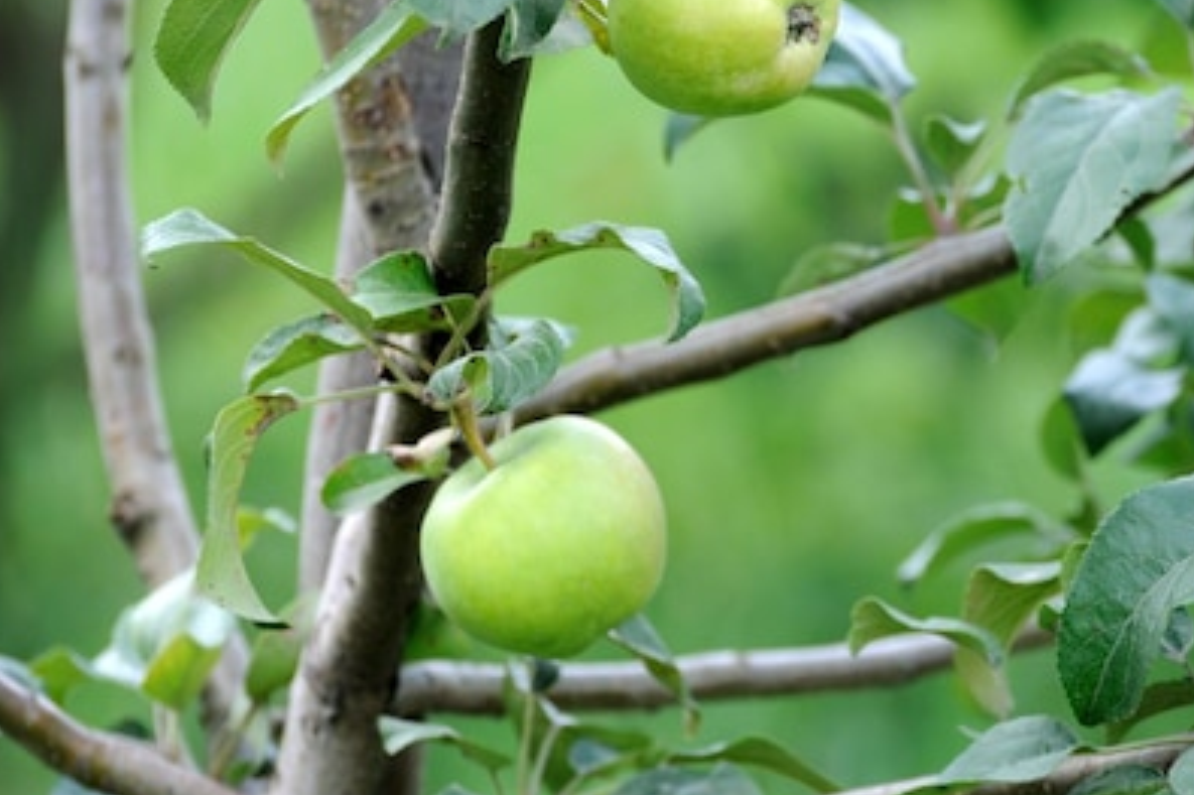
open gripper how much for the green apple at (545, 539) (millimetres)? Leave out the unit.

64

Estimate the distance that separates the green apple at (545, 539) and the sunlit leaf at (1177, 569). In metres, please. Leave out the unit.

0.162

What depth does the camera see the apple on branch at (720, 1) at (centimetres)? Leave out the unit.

86.4

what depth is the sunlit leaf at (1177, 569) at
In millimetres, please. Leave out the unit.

916

